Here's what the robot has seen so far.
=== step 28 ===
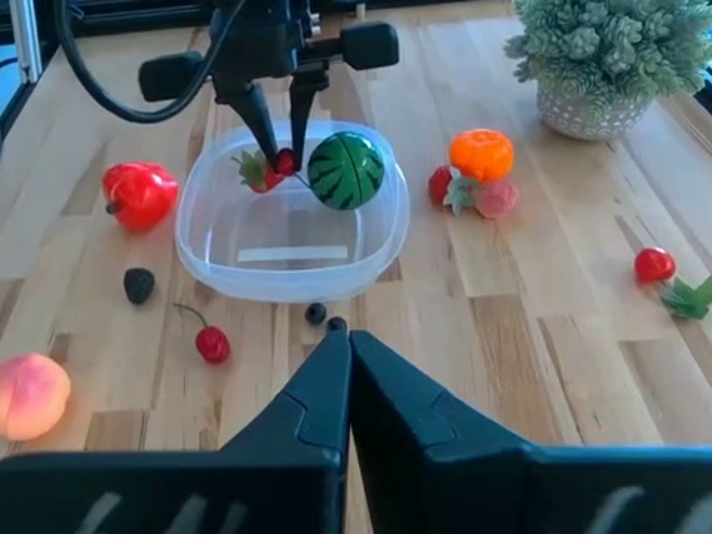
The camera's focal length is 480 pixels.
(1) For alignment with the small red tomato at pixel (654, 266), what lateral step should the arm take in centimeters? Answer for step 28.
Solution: right: 23.9 cm
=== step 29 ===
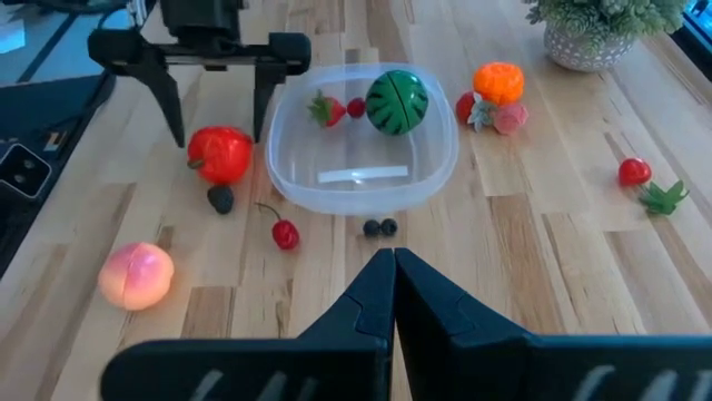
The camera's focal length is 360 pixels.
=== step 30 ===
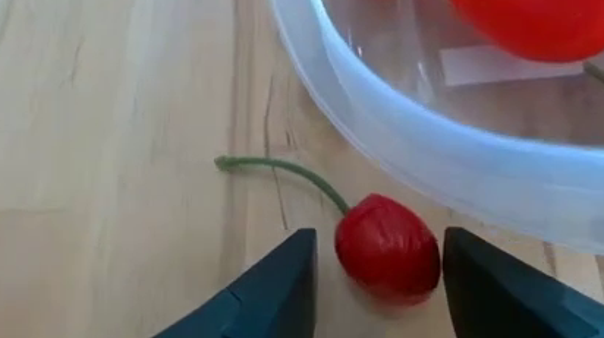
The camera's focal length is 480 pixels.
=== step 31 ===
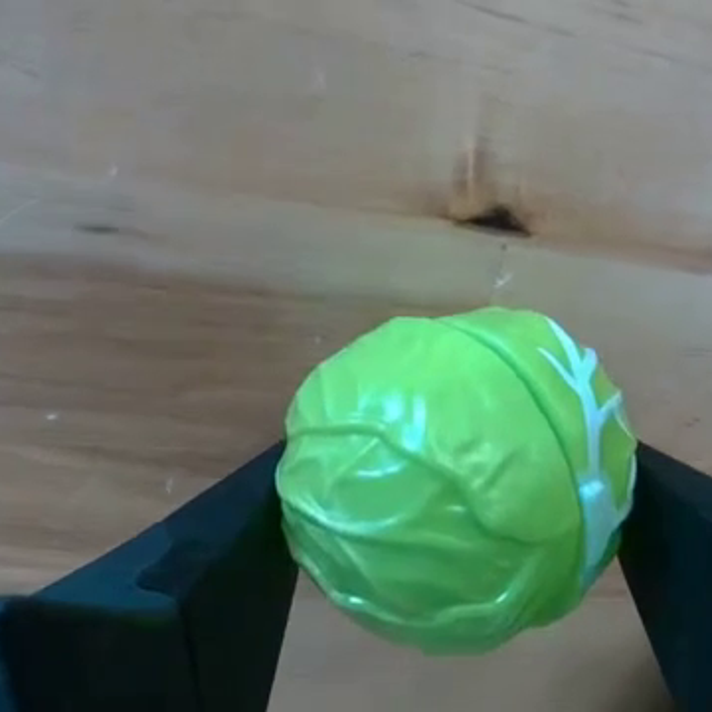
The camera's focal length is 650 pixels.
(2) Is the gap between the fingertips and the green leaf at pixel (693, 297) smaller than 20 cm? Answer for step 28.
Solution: nope
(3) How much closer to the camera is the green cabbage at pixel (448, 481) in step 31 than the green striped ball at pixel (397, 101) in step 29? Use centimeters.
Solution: 26.0 cm
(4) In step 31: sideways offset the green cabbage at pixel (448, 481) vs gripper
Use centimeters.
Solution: left: 0.5 cm
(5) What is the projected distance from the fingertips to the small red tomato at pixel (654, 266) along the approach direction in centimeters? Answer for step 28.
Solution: around 22.8 cm
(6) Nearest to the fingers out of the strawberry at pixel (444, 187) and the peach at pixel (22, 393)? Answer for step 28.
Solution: the peach
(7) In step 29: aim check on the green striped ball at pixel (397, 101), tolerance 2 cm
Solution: nope
